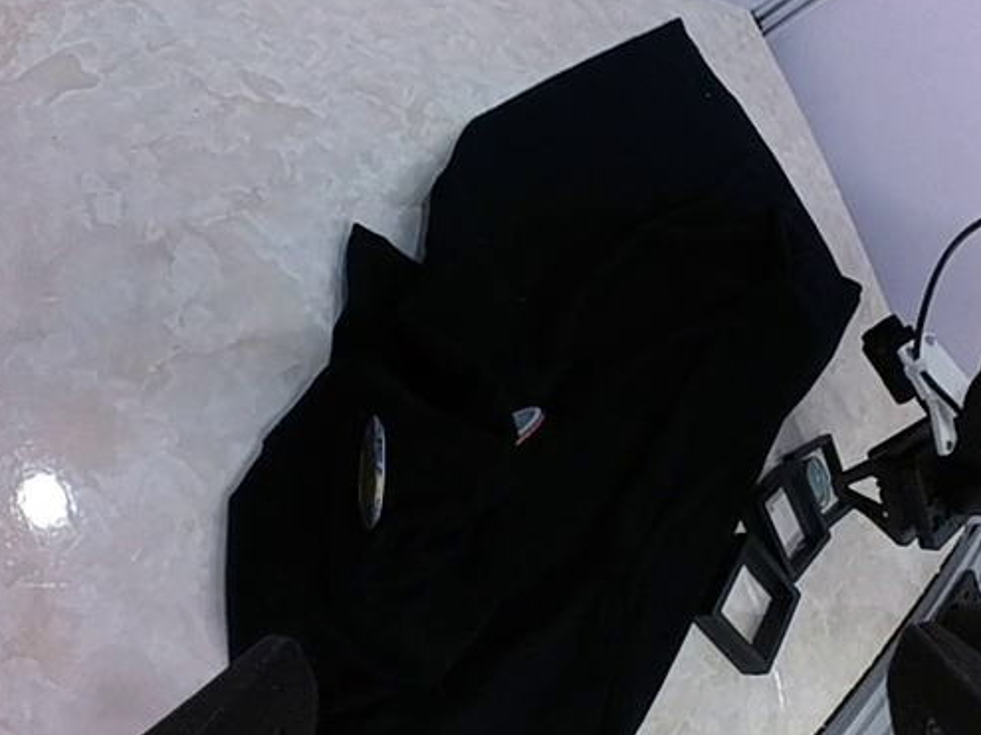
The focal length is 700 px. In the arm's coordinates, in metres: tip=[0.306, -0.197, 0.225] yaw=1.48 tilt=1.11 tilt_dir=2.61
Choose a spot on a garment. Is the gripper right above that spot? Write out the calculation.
Garment: at (625, 276)
Going straight down, the gripper lands at: (245, 652)
Offset right in the picture ≈ 0.194 m
Offset up in the picture ≈ 0.249 m
Picture right, in the arm's axes = (cos(yaw), sin(yaw)) = (cos(1.48), sin(1.48)) = (0.091, 0.996)
Picture up, in the arm's axes = (-sin(yaw), cos(yaw)) = (-0.996, 0.091)
Move = offset right * picture right + offset up * picture up = 0.194 * (0.091, 0.996) + 0.249 * (-0.996, 0.091) = (-0.230, 0.216) m
Goal = tip + move = (0.306, -0.197) + (-0.230, 0.216) = (0.076, 0.019) m
Length of the move = sqrt((-0.230)^2 + 0.216^2) = 0.316 m
Lined up (within 0.02 m)? 0.316 >= 0.02, so no
